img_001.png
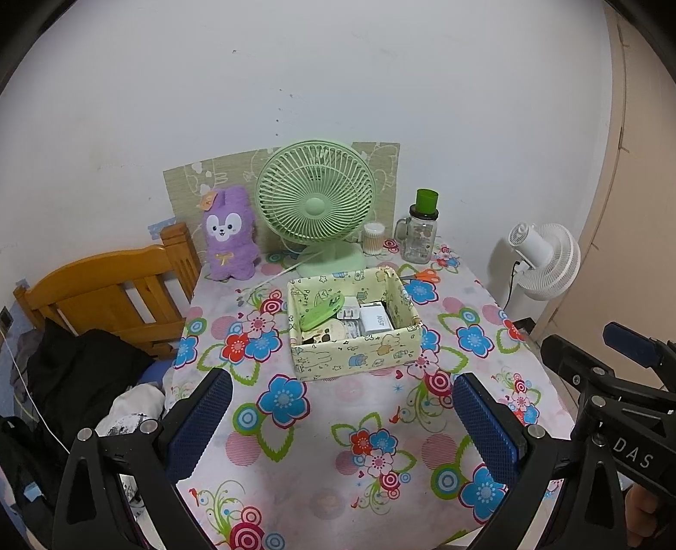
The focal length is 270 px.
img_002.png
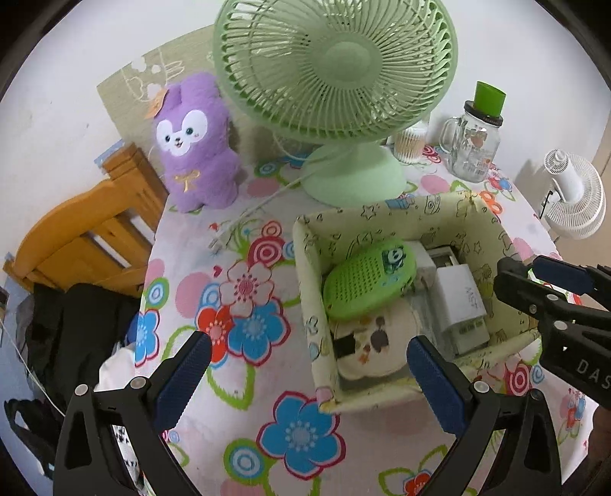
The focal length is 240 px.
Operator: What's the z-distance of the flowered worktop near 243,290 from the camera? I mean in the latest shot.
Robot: It's 0.27 m away.
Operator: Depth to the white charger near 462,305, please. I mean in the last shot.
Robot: 0.17 m or so.
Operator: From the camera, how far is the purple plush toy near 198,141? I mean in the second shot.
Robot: Maybe 0.27 m.
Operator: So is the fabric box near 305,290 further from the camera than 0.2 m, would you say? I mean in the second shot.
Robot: nope
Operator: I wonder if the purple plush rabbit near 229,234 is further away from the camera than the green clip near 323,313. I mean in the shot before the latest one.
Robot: yep
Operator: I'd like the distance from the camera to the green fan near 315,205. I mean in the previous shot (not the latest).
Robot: 0.44 m.
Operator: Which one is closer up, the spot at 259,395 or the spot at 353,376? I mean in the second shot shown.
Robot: The spot at 353,376, it seems.
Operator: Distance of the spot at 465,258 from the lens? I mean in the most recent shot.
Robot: Estimated at 0.22 m.
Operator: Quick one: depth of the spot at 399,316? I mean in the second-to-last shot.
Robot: Its depth is about 0.45 m.
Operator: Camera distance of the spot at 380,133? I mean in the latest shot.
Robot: Close to 0.21 m.
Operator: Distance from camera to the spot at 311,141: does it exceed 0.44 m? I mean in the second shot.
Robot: nope
